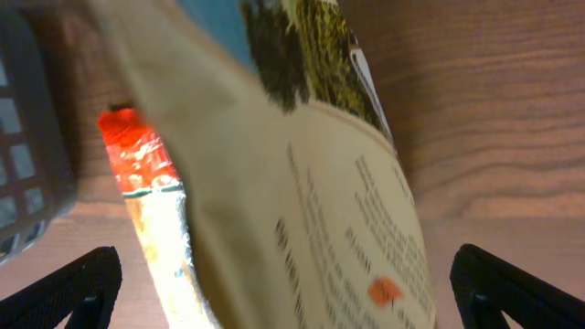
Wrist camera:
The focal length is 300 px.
Q: delta depth the surface at <494, 249> vs the surface at <526, 303>?
A) 10.8 cm B) 17.4 cm C) 6.7 cm D) 28.0 cm
A: B
Q: Is the surface at <172, 175> farther from the camera than the surface at <96, 310>?
A) Yes B) No
A: A
Q: Along the viewing direction, how far away is the surface at <128, 191>?
A) 15.5 cm B) 24.6 cm
A: B
Q: So how far away from us is the surface at <439, 272> in this picture?
A) 16.9 cm B) 25.1 cm
A: B
Q: Range to the surface at <419, 159>?
A) 11.5 cm B) 5.7 cm C) 23.3 cm
A: C
Q: how far is it the surface at <494, 249> to the surface at <439, 272>
A) 4.7 cm B) 2.7 cm
A: A
